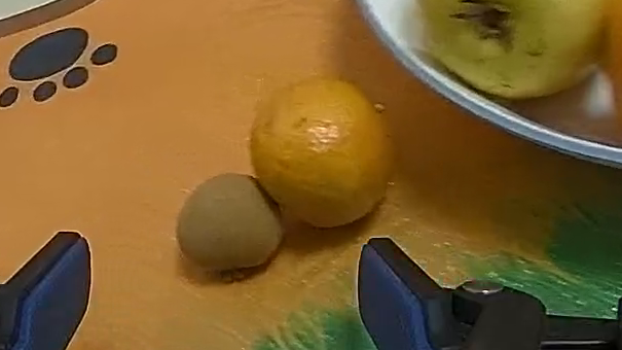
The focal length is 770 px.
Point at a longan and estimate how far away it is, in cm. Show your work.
Pixel: (228, 223)
Edge pixels: (205, 181), (246, 271)
Apparent span = √((246 − 205)² + (271 − 181)²) = 99 px
True span ≈ 2.6 cm
Depth = focal length × true span / apparent span = 770 × 2.6 / 99 = 20.2 cm
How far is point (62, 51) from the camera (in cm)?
31.8
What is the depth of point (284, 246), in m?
0.207
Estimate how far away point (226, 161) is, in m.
0.239
